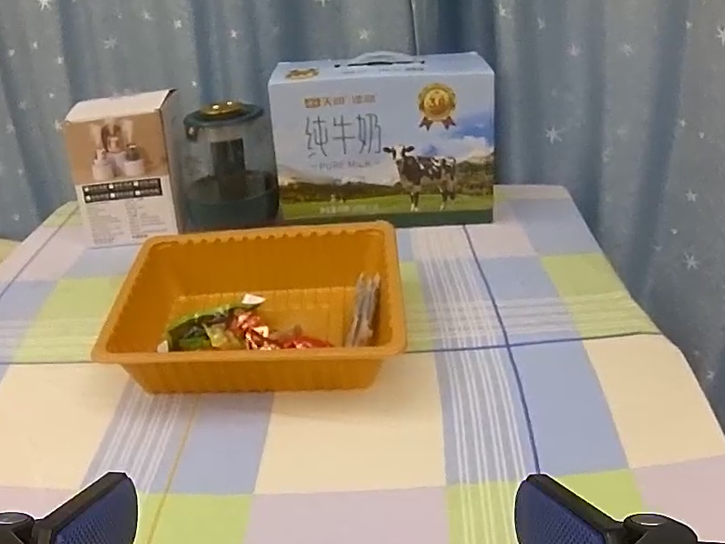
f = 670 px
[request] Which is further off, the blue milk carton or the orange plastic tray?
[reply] the blue milk carton
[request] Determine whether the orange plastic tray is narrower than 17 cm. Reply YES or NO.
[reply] NO
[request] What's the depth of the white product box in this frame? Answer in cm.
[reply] about 83.0 cm
